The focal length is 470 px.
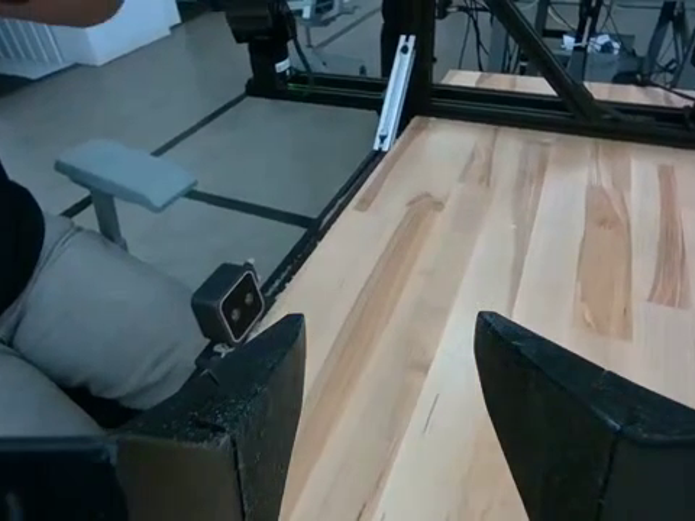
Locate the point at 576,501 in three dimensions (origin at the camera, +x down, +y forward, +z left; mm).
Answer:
(36, 69, -34)

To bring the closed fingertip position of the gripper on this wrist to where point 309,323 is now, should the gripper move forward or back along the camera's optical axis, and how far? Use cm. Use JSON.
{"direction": "forward", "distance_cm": 27.3}

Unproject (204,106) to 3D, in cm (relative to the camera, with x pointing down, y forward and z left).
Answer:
(-96.4, 296.2, 88.9)

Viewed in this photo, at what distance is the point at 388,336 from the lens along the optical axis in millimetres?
366

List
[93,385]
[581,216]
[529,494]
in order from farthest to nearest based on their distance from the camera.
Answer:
1. [93,385]
2. [581,216]
3. [529,494]

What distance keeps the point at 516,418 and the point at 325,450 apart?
0.237 metres

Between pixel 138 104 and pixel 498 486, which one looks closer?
pixel 498 486

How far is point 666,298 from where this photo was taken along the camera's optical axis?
0.375 meters

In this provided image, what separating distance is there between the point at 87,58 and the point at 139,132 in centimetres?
144.4

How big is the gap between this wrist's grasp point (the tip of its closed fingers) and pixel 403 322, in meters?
0.271

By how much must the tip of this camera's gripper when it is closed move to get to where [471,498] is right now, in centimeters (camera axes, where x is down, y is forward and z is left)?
(11.9, 16.2, -5.9)

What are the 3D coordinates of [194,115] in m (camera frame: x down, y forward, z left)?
(-0.882, 2.871, 0.923)

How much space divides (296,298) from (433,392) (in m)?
0.143

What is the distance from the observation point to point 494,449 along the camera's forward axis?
29.2cm

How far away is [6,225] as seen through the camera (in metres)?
0.651

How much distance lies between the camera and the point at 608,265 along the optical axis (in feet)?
1.337

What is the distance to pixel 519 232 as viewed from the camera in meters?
0.452

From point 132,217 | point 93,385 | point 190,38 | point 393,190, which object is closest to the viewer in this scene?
point 393,190

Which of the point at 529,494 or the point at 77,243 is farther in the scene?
the point at 77,243

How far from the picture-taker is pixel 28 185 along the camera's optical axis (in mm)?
2338

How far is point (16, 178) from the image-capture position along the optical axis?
2.416m

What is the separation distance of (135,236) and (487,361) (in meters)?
2.050

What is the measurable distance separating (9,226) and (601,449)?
2.563ft

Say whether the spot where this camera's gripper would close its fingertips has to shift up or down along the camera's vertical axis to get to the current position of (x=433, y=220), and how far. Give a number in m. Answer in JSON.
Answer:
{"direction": "up", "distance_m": 0.059}

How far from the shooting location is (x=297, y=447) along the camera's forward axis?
303 mm

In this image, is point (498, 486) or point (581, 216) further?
point (581, 216)

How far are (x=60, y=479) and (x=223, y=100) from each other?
3257mm
